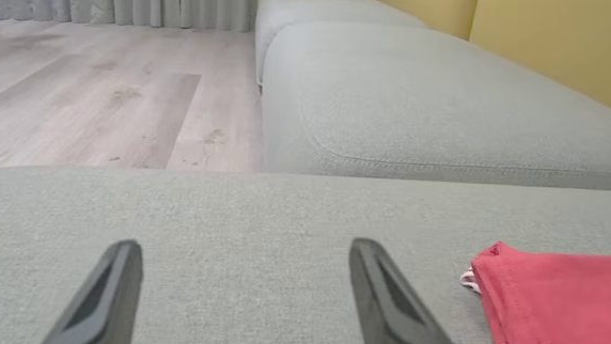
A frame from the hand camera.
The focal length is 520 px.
(1) Judging by depth only, is pixel 96,2 nearer to the viewer than pixel 448,80?
Solution: No
(2) How far into the scene is pixel 532,178, counting from the camera in cm? Answer in a sentence.
Solution: The picture puts pixel 532,178 at a depth of 66.5 cm.
(3) What's the camera depth reading for pixel 519,92 in cm? Answer in a sentence.
Solution: Measured from the camera, pixel 519,92 is 89.2 cm away.
(4) I want to know how far pixel 30,89 is from the camera. Give it in cm. Answer in a sentence.
Solution: The depth of pixel 30,89 is 196.7 cm.
(5) Please report the distance between the lens and pixel 428,262. Give it in cm. Answer in a sentence.
Solution: Relative to the camera, pixel 428,262 sits at a depth of 33.1 cm.
(6) is pixel 483,104 closer than 200 cm to the camera
Solution: Yes
(7) Please determine how far apart pixel 483,104 and pixel 519,92 are. Give it in cm. Answer in a sentence.
Solution: As the crow flies, pixel 483,104 to pixel 519,92 is 14.1 cm.
